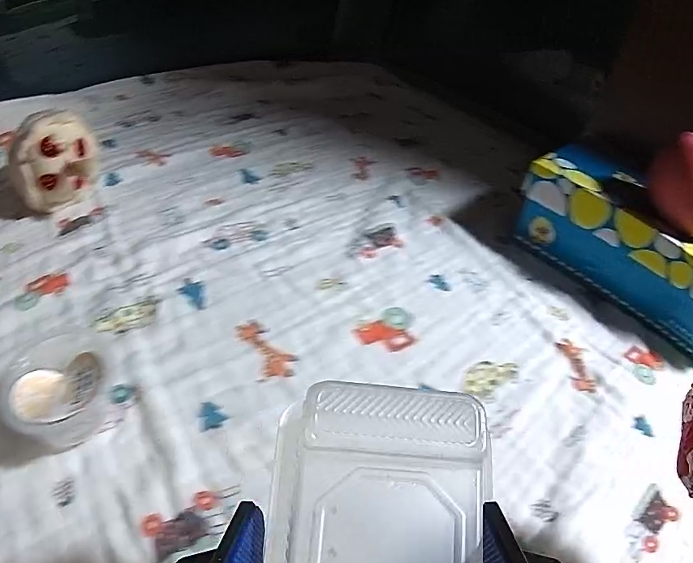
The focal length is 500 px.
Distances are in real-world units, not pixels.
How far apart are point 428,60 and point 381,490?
0.79 m

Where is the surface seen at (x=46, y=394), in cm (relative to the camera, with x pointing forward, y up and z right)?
(22.4, -5.1, -15.9)

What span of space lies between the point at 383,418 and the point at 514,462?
0.17 m

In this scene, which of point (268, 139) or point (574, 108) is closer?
point (268, 139)

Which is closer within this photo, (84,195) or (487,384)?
(487,384)

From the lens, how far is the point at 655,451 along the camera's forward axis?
0.883ft

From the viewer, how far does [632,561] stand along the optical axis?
0.681 ft

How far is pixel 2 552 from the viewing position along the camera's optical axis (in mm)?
171

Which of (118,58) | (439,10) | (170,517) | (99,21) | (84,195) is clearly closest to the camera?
(170,517)

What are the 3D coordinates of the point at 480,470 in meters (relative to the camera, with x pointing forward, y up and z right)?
(0.122, -0.049, 0.036)

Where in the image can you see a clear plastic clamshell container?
[379,551]

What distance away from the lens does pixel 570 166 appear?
396mm

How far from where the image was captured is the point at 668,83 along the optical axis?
16.32 inches

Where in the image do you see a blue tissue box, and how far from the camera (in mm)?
(634, 242), 350 mm

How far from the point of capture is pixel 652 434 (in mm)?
281

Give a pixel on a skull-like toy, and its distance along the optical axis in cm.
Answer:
[54,161], 34.9 cm

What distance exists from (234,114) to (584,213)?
1.342 ft

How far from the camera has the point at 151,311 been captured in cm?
30.8

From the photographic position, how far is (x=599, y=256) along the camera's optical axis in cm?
38.2
